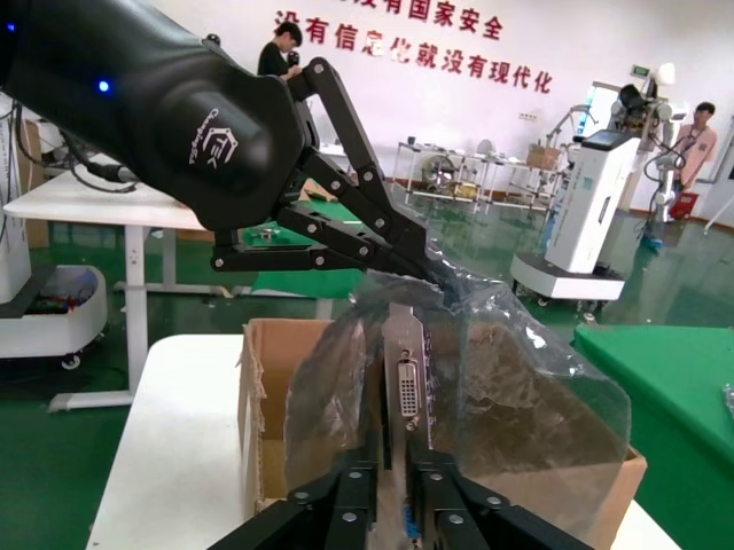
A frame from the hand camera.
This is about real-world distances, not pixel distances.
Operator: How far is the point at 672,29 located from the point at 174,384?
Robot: 706 centimetres.
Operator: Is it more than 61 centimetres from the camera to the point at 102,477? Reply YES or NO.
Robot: YES.
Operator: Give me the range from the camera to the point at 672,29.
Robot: 546 centimetres.
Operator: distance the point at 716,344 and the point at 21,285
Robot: 220 centimetres.
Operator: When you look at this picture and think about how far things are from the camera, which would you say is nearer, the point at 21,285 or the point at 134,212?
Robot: The point at 134,212.
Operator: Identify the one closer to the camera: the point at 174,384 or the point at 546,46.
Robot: The point at 174,384.
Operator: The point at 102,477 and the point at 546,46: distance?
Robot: 594 centimetres.
